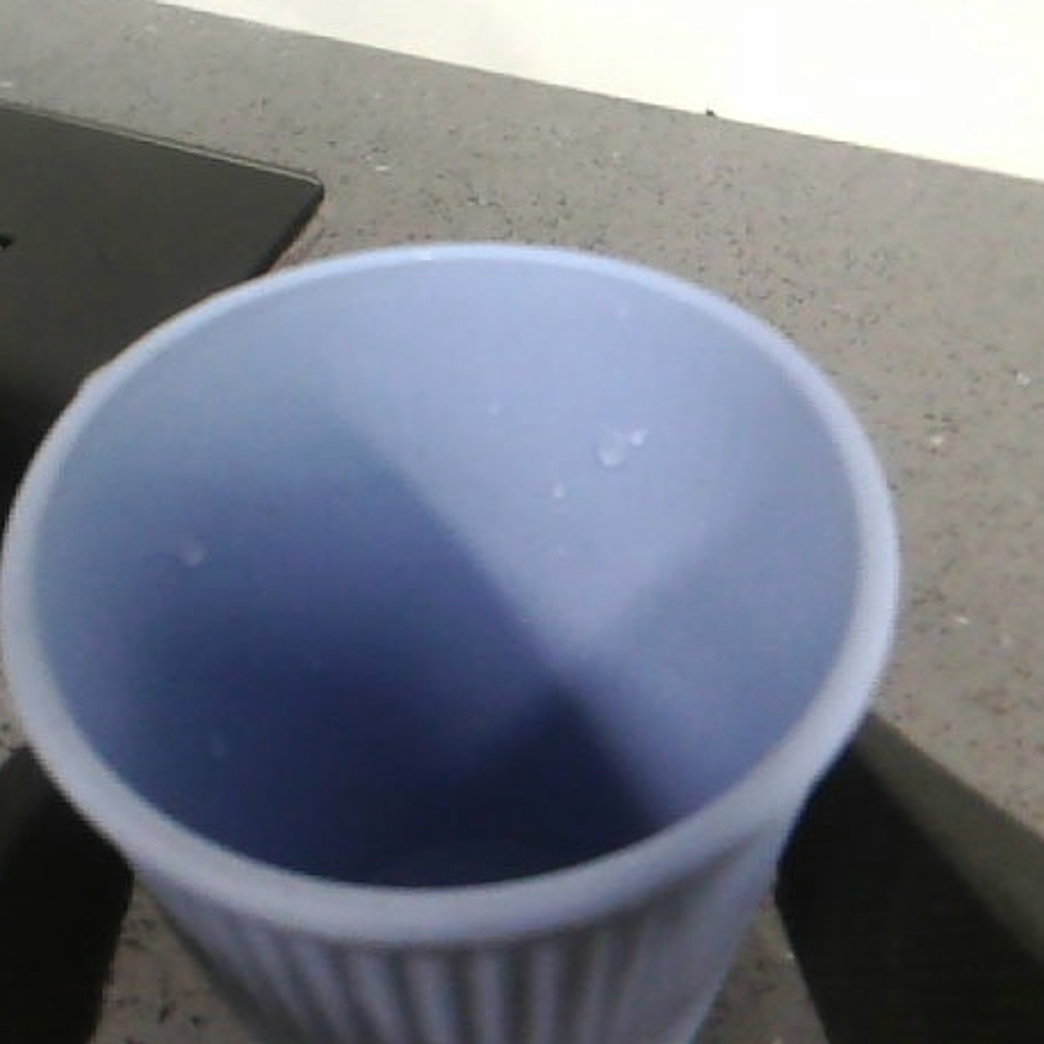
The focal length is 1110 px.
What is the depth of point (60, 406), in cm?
26.0
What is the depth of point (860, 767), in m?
0.096
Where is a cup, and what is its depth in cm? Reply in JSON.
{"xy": [445, 582], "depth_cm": 15.4}
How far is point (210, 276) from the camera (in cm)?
30.0
